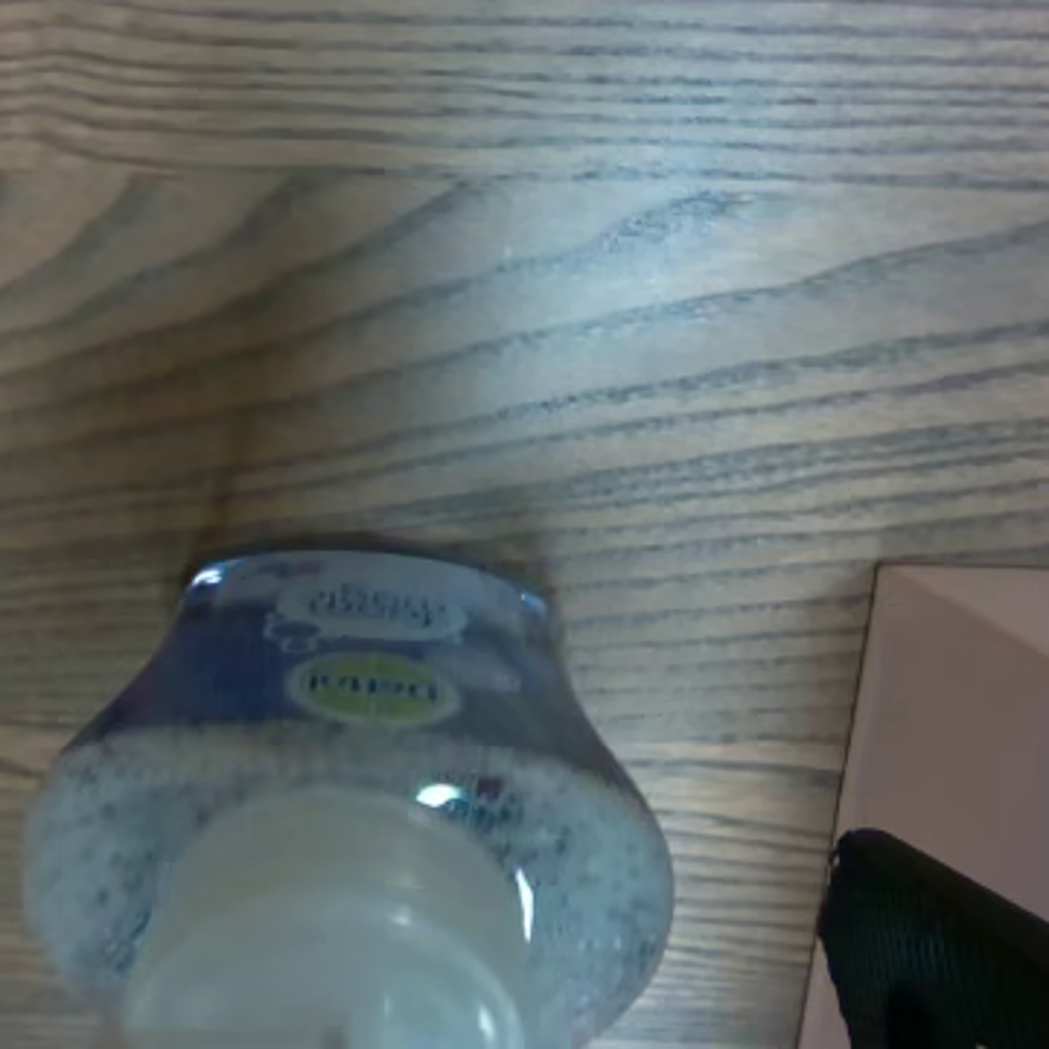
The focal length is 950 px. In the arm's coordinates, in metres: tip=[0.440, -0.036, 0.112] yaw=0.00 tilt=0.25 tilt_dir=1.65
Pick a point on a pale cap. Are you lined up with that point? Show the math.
Pale cap: at (339, 846)
Where the gripper would land: (379, 863)
Error right in the image ≈ -0.004 m
Error up in the image ≈ 0.002 m
Image right, in the arm's axes = (cos(yaw), sin(yaw)) = (cos(0.00), sin(0.00)) = (1.000, 0.000)
Image up, in the arm's axes = (-sin(yaw), cos(yaw)) = (0.000, 1.000)
Move = error right * image right + error up * image up = -0.004 * (1.000, 0.000) + 0.002 * (0.000, 1.000) = (-0.004, 0.002) m
New position = tip + move = (0.440, -0.036) + (-0.004, 0.002) = (0.436, -0.034) m
Distance to move = sqrt((-0.004)^2 + 0.002^2) = 0.004 m
Lined up (within 0.02 m)? 0.004 < 0.02, so yes
